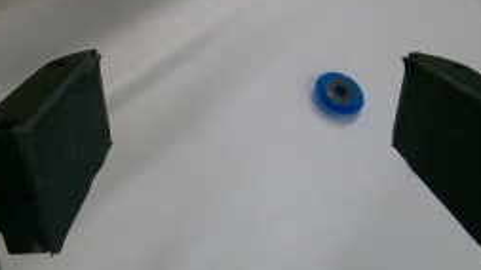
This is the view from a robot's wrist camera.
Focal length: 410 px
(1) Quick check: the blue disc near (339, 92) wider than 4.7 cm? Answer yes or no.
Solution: no
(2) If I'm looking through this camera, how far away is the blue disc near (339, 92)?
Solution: about 23.5 cm
